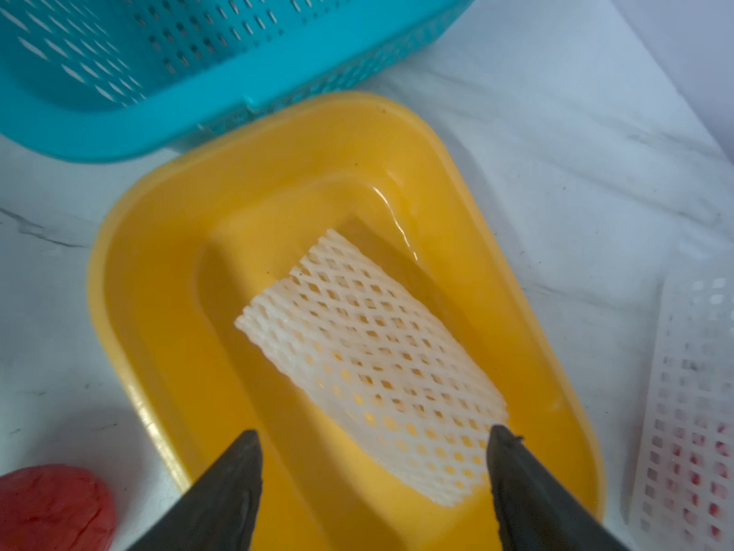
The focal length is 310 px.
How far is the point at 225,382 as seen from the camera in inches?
6.59

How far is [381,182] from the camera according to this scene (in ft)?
0.659

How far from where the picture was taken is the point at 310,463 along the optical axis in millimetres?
186

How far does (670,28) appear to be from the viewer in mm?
266

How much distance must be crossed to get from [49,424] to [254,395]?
4.12 inches

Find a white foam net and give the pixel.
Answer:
(374, 362)

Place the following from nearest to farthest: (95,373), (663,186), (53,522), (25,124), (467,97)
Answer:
(25,124) < (53,522) < (95,373) < (467,97) < (663,186)

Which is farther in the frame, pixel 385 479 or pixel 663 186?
pixel 663 186

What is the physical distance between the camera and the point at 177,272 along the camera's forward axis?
16.3 centimetres

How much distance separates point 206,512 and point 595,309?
27.5cm

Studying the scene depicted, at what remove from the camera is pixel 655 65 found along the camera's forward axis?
27.0 cm

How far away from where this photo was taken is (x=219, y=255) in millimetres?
185

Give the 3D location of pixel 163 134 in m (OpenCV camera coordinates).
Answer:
(-0.060, -0.039, 0.091)

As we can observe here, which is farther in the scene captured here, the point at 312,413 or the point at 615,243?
the point at 615,243

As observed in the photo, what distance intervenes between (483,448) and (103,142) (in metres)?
0.175

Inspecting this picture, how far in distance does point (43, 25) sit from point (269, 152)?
0.084m

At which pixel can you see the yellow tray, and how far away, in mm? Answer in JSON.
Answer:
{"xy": [136, 285], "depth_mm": 133}

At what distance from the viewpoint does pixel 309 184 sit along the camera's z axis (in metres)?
0.195

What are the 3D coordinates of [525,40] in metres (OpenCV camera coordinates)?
(0.129, -0.178, 0.244)
